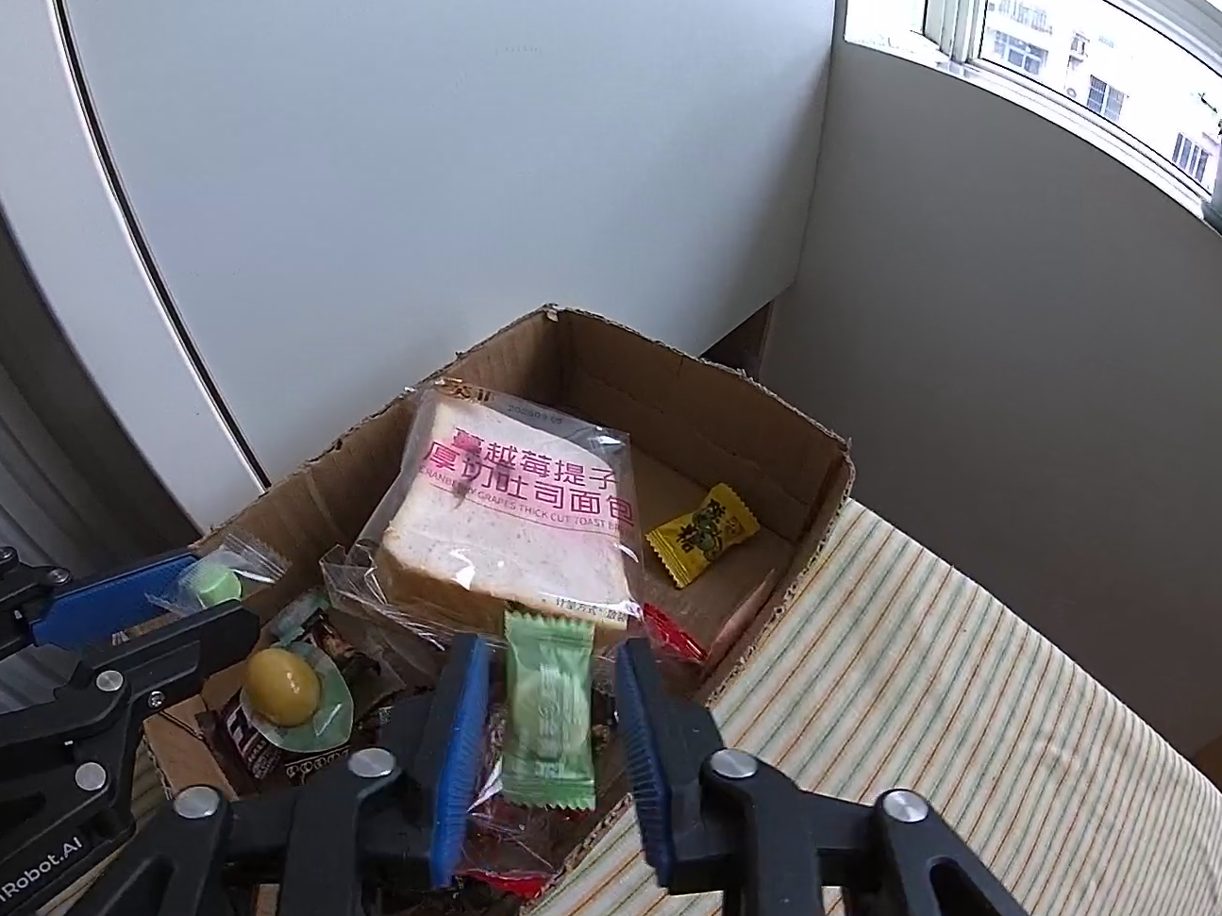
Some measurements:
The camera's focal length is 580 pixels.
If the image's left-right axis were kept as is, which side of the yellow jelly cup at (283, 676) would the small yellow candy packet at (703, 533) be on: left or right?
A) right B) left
A
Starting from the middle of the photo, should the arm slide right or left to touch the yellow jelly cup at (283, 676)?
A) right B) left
B
